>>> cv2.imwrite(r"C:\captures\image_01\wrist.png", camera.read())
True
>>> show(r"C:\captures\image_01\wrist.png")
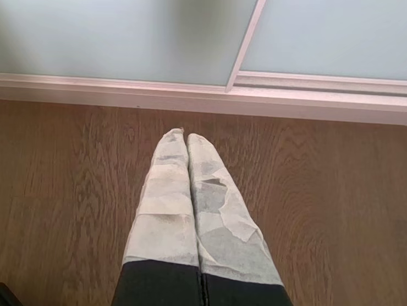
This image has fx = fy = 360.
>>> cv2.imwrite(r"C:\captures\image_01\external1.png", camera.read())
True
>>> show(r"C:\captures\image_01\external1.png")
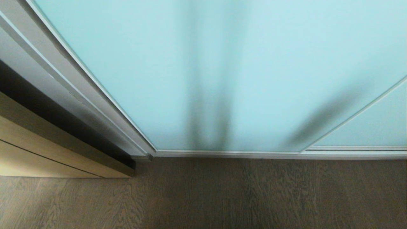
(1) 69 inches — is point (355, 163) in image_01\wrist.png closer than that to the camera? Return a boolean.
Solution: True
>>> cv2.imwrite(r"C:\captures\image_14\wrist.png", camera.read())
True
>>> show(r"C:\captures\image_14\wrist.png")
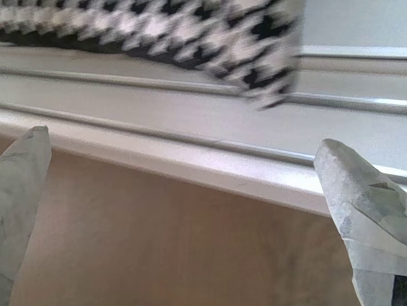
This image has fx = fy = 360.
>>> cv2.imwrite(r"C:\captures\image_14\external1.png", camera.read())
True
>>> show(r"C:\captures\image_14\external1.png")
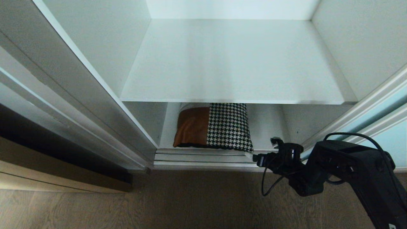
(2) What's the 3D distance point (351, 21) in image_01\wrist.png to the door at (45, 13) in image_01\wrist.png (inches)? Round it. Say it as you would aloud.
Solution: Nineteen inches.
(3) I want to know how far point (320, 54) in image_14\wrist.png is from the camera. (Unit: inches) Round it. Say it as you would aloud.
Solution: Ten inches.
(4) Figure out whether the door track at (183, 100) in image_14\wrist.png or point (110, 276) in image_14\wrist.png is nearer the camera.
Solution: The door track at (183, 100) in image_14\wrist.png.
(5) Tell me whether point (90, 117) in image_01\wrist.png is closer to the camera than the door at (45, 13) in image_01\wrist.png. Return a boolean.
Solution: False
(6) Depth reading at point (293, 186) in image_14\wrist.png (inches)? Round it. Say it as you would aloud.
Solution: Eleven inches.
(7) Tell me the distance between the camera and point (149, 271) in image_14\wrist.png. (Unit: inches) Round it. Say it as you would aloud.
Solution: Sixteen inches.
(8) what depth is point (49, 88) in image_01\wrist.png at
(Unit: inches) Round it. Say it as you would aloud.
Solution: Twenty-nine inches.
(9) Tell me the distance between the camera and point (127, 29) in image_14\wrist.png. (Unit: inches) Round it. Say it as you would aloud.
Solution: Eight inches.
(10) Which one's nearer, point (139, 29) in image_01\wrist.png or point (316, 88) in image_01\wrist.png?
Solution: Point (139, 29) in image_01\wrist.png.
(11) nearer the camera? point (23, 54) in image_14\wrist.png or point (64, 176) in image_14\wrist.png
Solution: Point (23, 54) in image_14\wrist.png.
